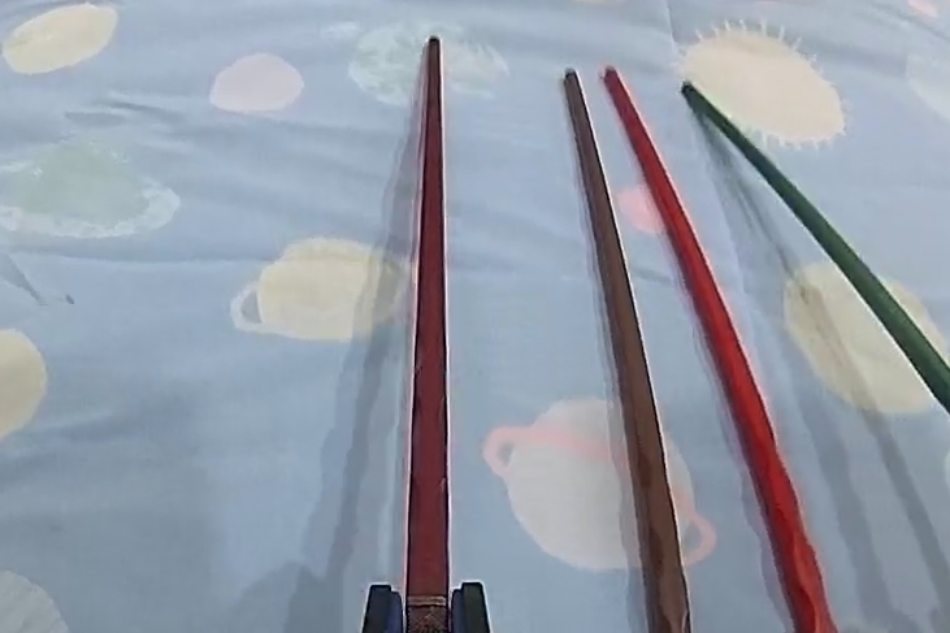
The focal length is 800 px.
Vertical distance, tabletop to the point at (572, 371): 0.0 inches
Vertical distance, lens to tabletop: 6.0 inches
